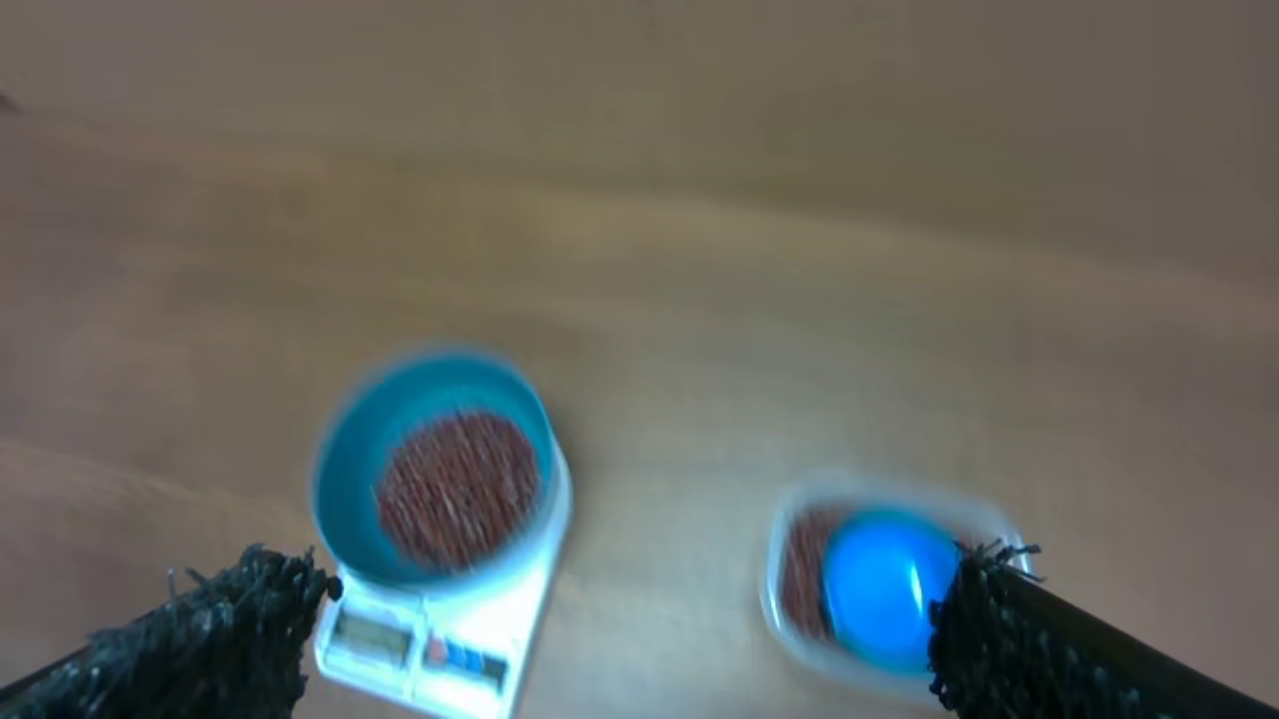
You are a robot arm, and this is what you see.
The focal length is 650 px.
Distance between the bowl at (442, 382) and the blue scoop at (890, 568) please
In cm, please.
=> 34.3 cm
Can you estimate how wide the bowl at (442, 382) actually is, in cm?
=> 16.4 cm
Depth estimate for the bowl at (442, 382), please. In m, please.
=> 0.488 m
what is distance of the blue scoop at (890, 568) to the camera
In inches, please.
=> 17.0 in
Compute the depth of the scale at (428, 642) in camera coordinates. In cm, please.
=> 46.1 cm
